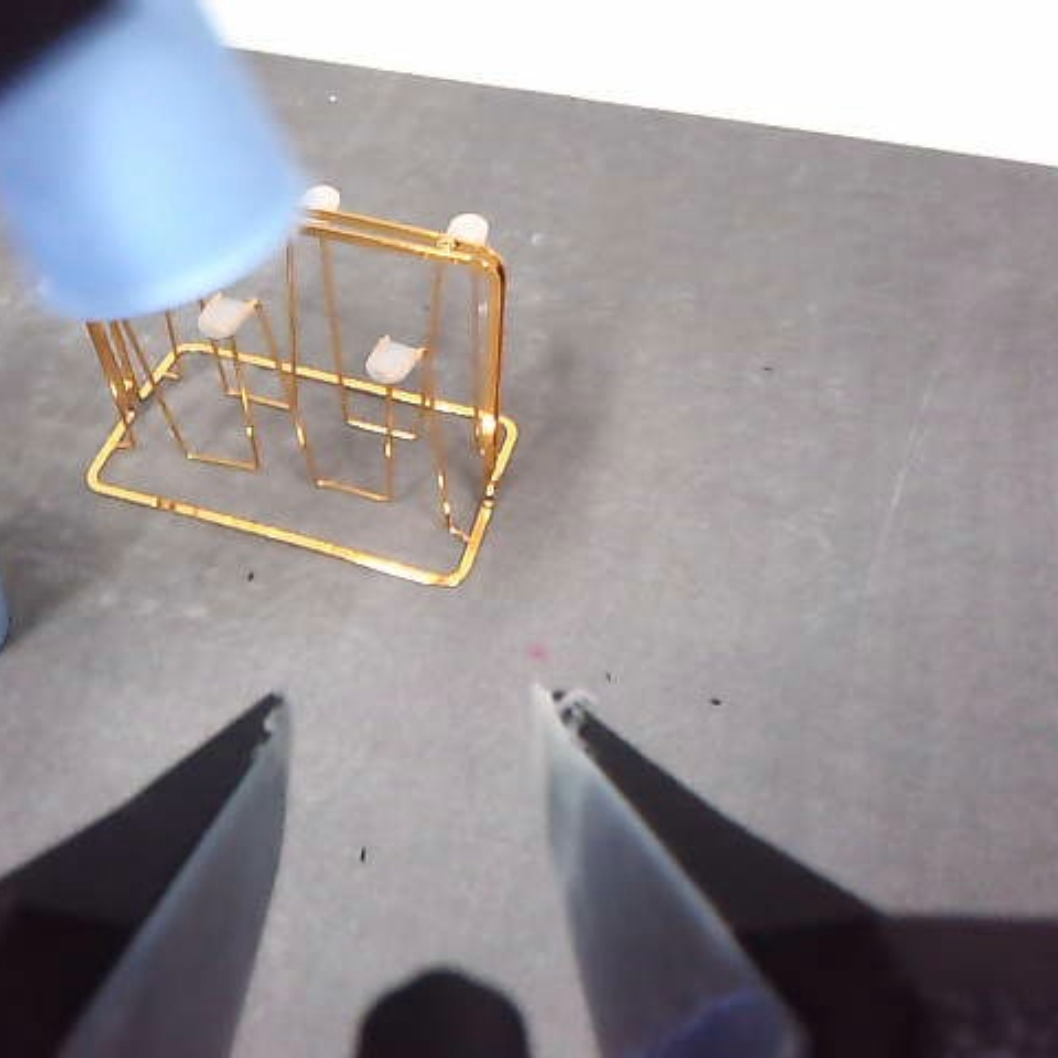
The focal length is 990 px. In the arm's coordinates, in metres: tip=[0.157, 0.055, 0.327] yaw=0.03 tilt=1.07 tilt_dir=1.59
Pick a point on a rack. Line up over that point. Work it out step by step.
Rack: at (455, 578)
Spot straight below the gripper: below the image
Offset right in the image ≈ 0.021 m
Offset up in the image ≈ 0.252 m
Image right, in the arm's axes = (cos(yaw), sin(yaw)) = (cos(0.03), sin(0.03)) = (1.000, 0.030)
Image up, in the arm's axes = (-sin(yaw), cos(yaw)) = (-0.030, 1.000)
Move = offset right × image right + offset up × image up = 0.021 × (1.000, 0.030) + 0.252 × (-0.030, 1.000) = (0.013, 0.253) m
Target = tip + move = (0.157, 0.055) + (0.013, 0.253) = (0.170, 0.308) m
Distance to move = √(0.013² + 0.253²) = 0.253 m
Lined up to begin with (within 0.02 m)? 0.253 ≥ 0.02, so no
